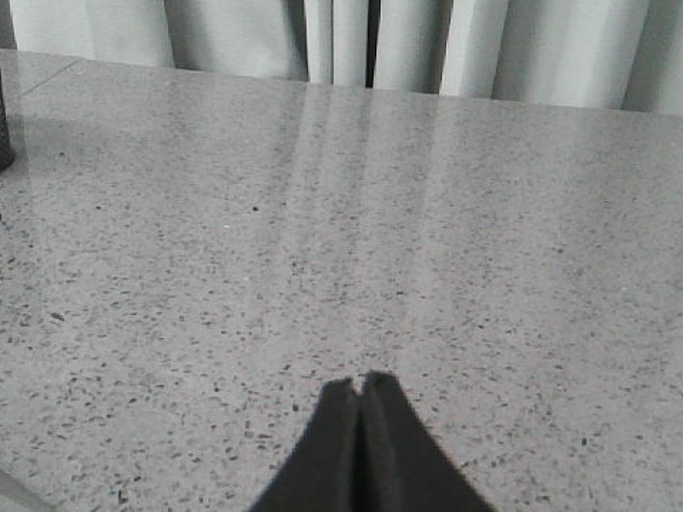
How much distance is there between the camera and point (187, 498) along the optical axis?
0.196 meters

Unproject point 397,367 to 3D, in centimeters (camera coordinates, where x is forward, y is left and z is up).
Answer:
(25.4, -2.0, -4.0)

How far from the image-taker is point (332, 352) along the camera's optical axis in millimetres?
259

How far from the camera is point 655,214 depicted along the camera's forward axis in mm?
398

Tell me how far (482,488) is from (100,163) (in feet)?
0.951

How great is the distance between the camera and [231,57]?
62.3 cm

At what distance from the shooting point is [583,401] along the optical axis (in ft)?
0.802

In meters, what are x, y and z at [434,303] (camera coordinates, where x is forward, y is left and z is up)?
(0.295, -0.039, -0.020)

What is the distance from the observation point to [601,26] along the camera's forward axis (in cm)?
57.1

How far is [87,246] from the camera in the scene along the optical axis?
31.5 cm

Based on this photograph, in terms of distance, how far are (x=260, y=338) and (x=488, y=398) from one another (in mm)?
86

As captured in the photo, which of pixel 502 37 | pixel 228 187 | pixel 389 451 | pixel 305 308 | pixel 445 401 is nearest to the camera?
pixel 389 451

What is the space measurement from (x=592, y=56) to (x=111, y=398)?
0.503m

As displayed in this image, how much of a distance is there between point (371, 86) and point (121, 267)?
0.383 metres

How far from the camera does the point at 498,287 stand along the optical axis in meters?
0.311

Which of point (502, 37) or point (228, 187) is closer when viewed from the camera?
point (228, 187)

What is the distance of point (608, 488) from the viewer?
0.210m

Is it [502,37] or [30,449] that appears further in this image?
[502,37]

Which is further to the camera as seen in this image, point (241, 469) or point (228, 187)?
point (228, 187)

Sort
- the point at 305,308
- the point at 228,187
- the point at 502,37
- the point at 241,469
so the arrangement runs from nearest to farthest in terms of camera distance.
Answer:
the point at 241,469
the point at 305,308
the point at 228,187
the point at 502,37

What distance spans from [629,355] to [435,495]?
0.718ft

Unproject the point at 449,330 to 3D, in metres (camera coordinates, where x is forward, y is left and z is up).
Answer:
(0.278, -0.043, -0.030)

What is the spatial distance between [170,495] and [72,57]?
485 millimetres
